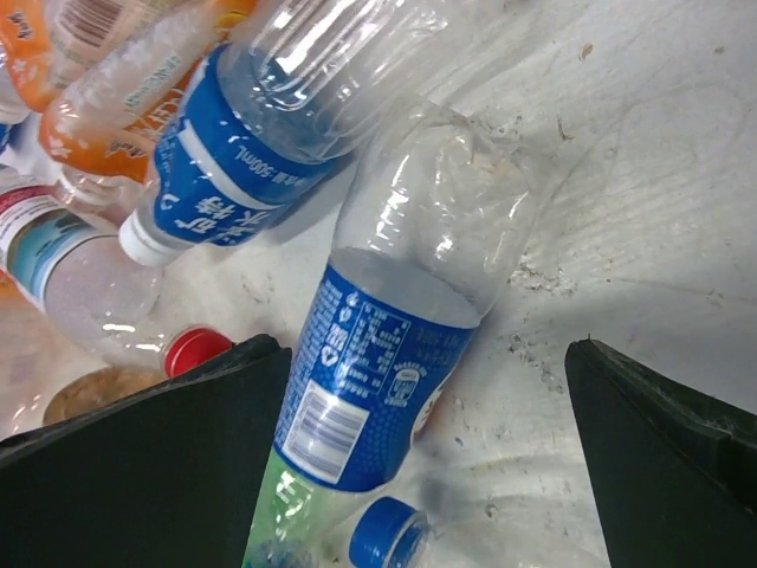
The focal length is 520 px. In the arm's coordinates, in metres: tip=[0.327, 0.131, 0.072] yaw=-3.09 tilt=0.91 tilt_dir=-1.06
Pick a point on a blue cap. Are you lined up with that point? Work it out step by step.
Blue cap: pixel (393, 527)
Where the gripper would land, going straight down: (508, 317)
Offset right in the image ≈ -0.034 m
Offset up in the image ≈ -0.081 m
Image right, in the arm's axes = (cos(yaw), sin(yaw)) = (cos(-3.09), sin(-3.09)) = (-0.999, -0.052)
Image up, in the arm's axes = (-sin(yaw), cos(yaw)) = (0.052, -0.999)
Move = offset right × image right + offset up × image up = -0.034 × (-0.999, -0.052) + (-0.081) × (0.052, -0.999) = (0.030, 0.083) m
Goal = tip + move = (0.327, 0.131) + (0.030, 0.083) = (0.357, 0.214) m
Distance to move = √(0.030² + 0.083²) = 0.088 m
Lined up (within 0.02 m)? 0.088 ≥ 0.02, so no
